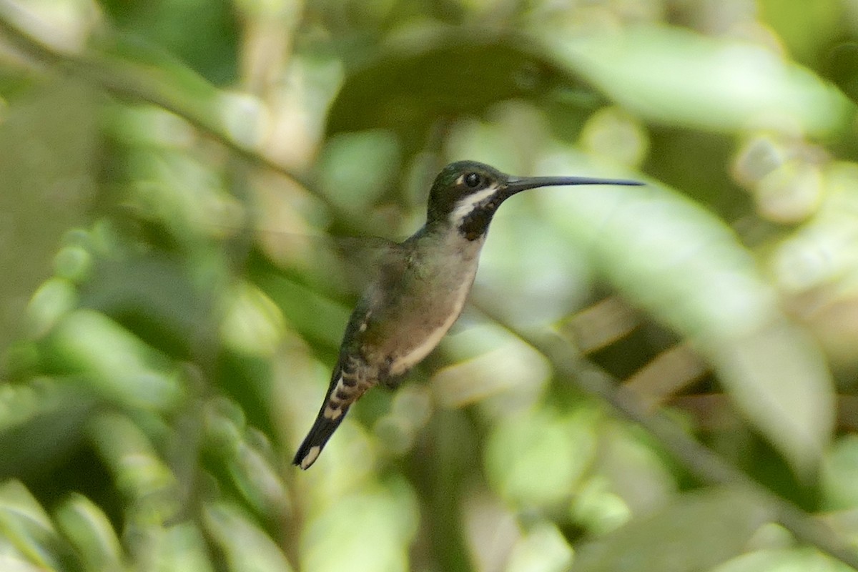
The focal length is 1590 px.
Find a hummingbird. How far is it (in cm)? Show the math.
Location: (419, 289)
Endpoints: (292, 462), (503, 174)
Span in the image = √((503 - 292)² + (462 - 174)²) = 357 px
True span ≈ 8.3 cm
Distance = focal length × true span / span in the image = 1590 × 8.3 / 357 = 37.0 cm
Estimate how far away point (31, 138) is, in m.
0.363
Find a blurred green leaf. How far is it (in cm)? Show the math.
Location: (707, 304)
Endpoints: (558, 155), (831, 433)
Span in the image = √((831 - 558)² + (433 - 155)²) = 390 px
True span ≈ 13.3 cm
Distance = focal length × true span / span in the image = 1590 × 13.3 / 390 = 54.2 cm
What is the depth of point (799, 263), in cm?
66.0
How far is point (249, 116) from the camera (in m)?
0.630
